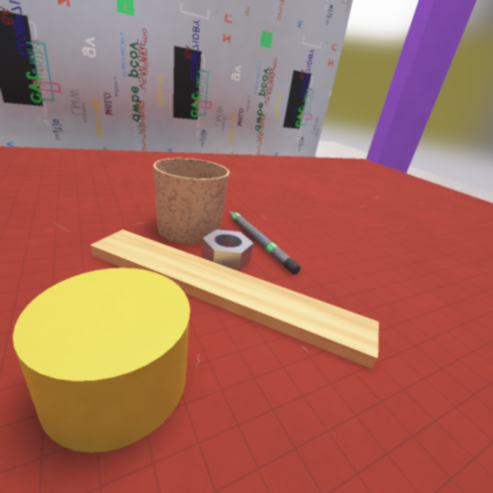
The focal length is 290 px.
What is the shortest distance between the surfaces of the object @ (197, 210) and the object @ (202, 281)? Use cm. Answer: 2.0
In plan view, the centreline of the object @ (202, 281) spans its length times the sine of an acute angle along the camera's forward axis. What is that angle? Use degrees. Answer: 23
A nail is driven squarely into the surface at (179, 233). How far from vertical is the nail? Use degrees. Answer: 86
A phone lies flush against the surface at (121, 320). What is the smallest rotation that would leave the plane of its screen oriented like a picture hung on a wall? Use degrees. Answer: 90
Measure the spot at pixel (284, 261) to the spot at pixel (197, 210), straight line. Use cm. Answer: 7.6
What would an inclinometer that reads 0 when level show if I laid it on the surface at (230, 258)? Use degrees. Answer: 90
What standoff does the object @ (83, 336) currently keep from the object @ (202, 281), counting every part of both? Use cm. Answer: 3.6
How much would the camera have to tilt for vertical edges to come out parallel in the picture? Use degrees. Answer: 29
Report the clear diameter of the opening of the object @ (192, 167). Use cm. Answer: 5.6
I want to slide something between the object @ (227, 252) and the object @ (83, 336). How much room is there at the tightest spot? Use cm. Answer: 6.7
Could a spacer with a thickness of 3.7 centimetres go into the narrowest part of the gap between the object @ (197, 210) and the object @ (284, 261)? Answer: No.
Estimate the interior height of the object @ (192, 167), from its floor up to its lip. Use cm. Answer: 5.2
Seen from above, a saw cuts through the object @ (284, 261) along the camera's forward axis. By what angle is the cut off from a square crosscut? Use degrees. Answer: 60
